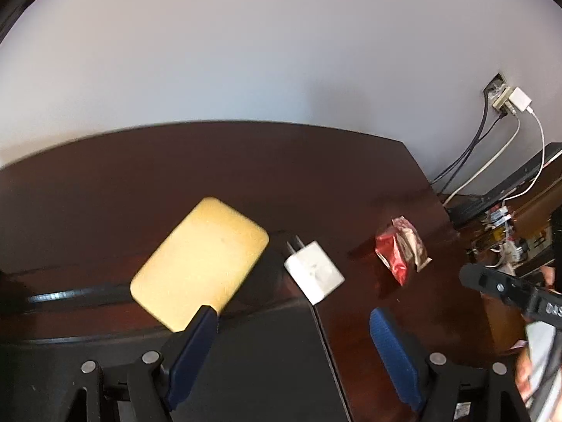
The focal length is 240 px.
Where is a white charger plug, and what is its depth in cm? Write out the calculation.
Location: (314, 271)
Edges: (297, 250), (330, 294)
Span in the image = sqrt((330 - 297)^2 + (294 - 250)^2) = 55 px
Actual span: about 5.2 cm
Depth = focal length * actual span / span in the image = 240 * 5.2 / 55 = 22.7 cm
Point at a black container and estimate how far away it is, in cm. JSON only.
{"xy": [259, 385], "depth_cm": 18.2}
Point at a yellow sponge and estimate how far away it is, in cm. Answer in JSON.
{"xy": [199, 263], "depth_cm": 17.8}
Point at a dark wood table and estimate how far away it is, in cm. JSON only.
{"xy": [212, 164], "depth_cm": 26.9}
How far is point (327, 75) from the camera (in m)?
0.28
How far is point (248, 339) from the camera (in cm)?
19.8
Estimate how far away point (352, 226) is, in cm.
29.8
